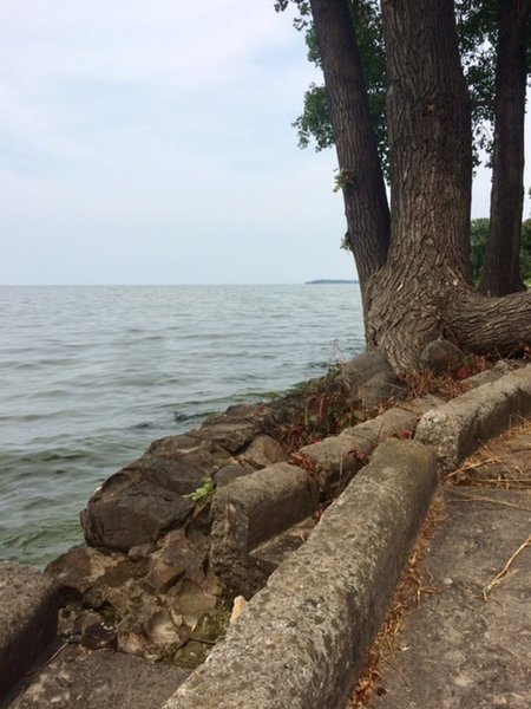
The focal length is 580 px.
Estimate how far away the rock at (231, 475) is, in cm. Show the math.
Edges: (215, 485), (249, 469)
Actual size ≈ 24.1 cm
Size in pixels = √((249 - 215)² + (485 - 469)²) = 38 px
Distance from the camera = focal length · actual size / size in pixels = 580 · 24.1 / 38 = 367.8 cm
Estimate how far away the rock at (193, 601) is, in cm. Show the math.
Edges: (192, 581), (192, 629)
Actual size ≈ 23.0 cm
Size in pixels = 629 - 581 = 48 px
Distance from the camera = focal length · actual size / size in pixels = 580 · 23.0 / 48 = 277.9 cm
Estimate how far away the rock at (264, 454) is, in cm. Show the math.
Edges: (272, 437), (247, 465)
Actual size ≈ 29.8 cm
Size in pixels = √((272 - 247)² + (465 - 437)²) = 38 px
Distance from the camera = focal length · actual size / size in pixels = 580 · 29.8 / 38 = 454.8 cm
